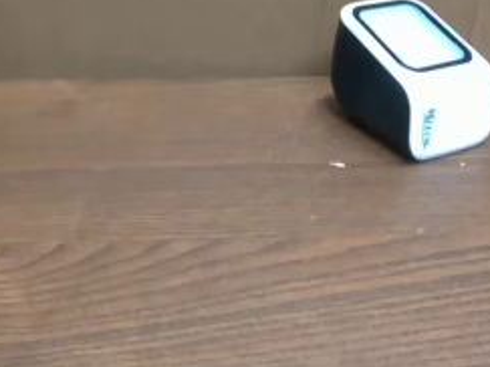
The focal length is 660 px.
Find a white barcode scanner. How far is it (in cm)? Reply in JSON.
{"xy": [416, 85], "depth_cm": 46.8}
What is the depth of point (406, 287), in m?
0.371
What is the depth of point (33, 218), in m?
0.424
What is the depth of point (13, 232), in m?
0.410
